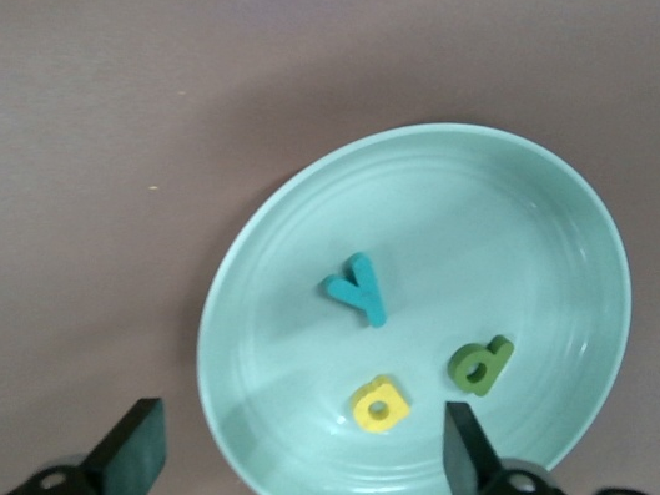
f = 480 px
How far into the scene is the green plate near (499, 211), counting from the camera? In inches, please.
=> Roughly 8.7 inches.
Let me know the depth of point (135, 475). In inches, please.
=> Roughly 5.1 inches.
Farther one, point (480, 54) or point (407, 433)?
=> Point (407, 433).
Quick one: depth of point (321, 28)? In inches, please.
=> Roughly 7.7 inches.
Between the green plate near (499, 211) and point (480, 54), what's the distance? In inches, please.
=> Roughly 2.8 inches.
